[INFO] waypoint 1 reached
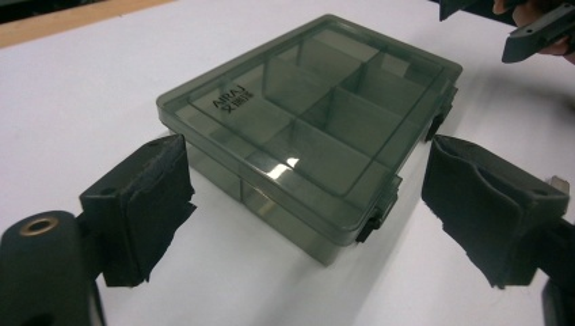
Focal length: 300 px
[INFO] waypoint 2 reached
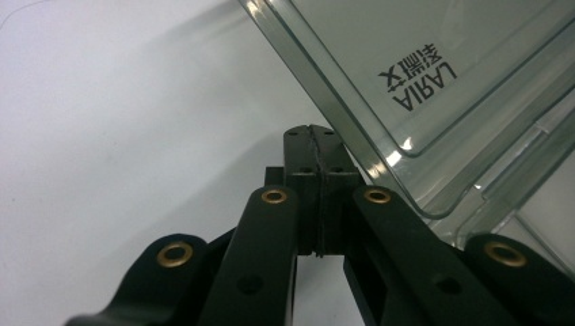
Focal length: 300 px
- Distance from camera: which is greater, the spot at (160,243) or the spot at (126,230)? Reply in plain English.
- The spot at (126,230) is the more distant one.
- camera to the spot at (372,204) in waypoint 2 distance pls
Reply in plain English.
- It's about 7.3 cm away.
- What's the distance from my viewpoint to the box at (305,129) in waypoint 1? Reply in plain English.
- Estimated at 17.1 cm.
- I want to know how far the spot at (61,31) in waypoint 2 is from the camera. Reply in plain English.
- I'd say 11.9 cm.
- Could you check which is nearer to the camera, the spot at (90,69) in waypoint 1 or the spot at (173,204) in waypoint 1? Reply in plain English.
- The spot at (173,204) in waypoint 1, it seems.
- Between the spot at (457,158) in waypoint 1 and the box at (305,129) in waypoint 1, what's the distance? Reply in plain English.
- About 10.1 cm.
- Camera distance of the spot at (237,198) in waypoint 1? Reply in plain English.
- Estimated at 18.1 cm.
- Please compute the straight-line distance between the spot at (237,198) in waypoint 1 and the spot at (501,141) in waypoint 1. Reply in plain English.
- ~23.1 cm
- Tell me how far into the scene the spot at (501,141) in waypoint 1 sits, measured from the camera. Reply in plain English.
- 25.3 cm.
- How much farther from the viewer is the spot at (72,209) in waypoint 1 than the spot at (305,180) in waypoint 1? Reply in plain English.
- The gap is 2.6 cm.
